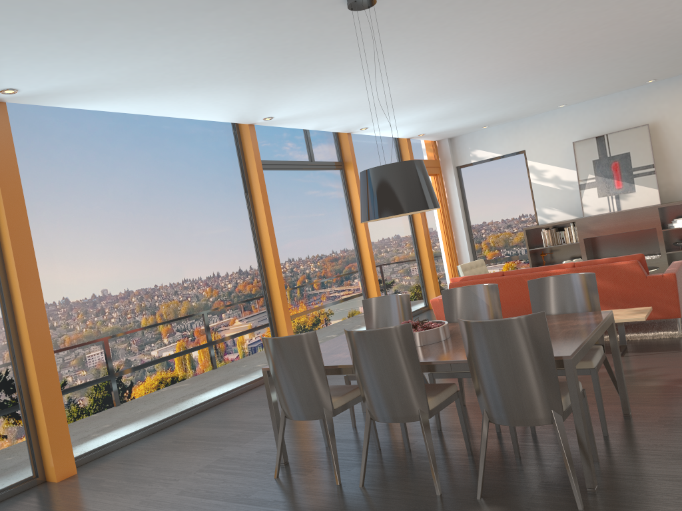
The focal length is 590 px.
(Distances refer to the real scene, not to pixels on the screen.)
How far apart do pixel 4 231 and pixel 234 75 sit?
2330mm

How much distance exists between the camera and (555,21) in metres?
5.47

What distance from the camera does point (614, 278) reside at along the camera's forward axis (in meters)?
5.87

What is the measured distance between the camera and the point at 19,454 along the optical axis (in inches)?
188

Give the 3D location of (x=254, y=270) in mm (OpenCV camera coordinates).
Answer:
(-1065, 249, 7289)

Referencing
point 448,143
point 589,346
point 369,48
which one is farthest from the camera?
point 448,143

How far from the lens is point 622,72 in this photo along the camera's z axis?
837 centimetres

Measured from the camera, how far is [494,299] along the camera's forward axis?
4541mm

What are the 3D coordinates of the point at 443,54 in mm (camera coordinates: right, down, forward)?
(1020, -1946, 5855)

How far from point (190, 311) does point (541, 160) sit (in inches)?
287

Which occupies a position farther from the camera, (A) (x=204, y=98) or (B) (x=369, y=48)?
(A) (x=204, y=98)

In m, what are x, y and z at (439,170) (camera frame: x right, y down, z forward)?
(1.94, -1.59, 11.69)

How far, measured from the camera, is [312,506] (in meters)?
3.46

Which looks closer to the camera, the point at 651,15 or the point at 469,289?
the point at 469,289

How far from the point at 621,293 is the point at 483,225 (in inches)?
231

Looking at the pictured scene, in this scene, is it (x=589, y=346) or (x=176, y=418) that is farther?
(x=176, y=418)

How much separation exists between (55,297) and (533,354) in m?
4.14

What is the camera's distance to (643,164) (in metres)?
9.69

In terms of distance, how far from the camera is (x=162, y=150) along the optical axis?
21.0ft

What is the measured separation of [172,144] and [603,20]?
4.60m

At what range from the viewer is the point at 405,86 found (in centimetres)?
689

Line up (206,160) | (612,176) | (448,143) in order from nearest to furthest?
(206,160) → (612,176) → (448,143)

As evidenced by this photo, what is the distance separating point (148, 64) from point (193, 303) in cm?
271
